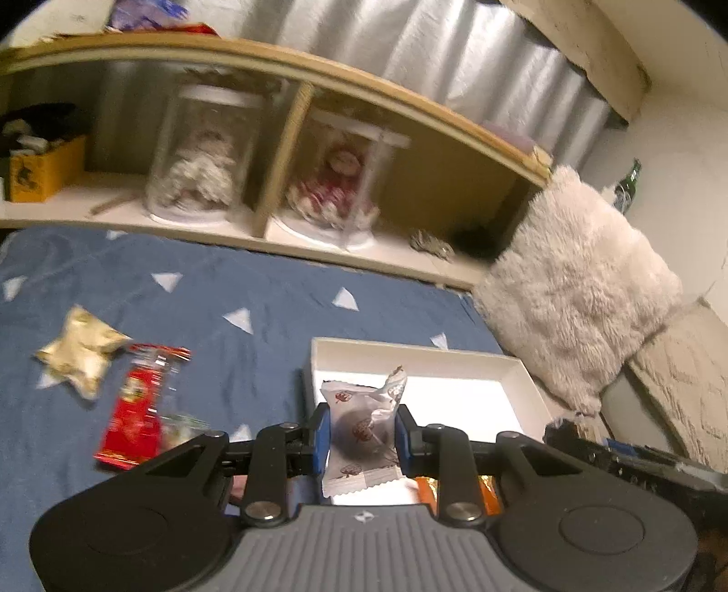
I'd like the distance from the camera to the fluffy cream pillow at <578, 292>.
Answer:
19.2 inches
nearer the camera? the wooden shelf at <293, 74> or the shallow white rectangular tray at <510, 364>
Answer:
the wooden shelf
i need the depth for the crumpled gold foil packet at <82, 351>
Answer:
9.2 inches
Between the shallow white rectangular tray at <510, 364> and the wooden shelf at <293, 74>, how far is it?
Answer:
20.1 inches
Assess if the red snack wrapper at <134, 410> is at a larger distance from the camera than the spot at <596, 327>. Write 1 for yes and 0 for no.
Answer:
0
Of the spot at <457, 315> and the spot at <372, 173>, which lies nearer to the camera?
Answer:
the spot at <372, 173>
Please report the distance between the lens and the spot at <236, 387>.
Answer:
12.6 inches
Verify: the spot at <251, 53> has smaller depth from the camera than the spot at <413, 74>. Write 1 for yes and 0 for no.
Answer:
1
